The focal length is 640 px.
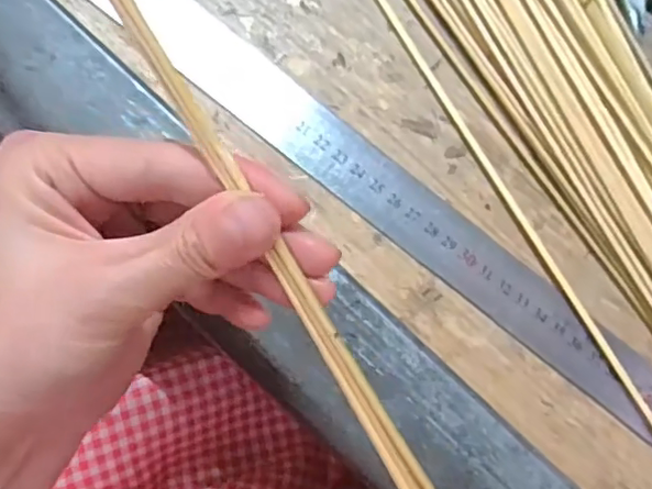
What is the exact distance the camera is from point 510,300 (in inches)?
11.02

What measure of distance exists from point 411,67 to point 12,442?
0.717 ft

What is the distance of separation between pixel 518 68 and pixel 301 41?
0.314 feet

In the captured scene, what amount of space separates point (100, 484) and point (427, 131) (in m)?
0.247

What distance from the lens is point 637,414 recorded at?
0.278m

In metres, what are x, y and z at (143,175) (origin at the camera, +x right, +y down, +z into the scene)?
(-0.051, -0.019, 0.179)

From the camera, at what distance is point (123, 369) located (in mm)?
208

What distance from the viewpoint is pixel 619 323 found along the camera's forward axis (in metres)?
0.288

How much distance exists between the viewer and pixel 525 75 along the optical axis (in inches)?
11.61

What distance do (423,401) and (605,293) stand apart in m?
0.095

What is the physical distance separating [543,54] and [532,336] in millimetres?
124

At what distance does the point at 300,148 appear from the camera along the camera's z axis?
0.281 meters

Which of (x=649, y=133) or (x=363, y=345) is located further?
(x=649, y=133)

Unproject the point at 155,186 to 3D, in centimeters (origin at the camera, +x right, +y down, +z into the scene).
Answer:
(-4.8, -1.6, 18.1)

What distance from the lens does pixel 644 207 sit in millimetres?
286

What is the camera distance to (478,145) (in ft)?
0.956

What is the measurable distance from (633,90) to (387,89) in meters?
0.109

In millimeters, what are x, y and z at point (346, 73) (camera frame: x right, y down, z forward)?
(8, -73, 290)

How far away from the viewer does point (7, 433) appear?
0.603 feet
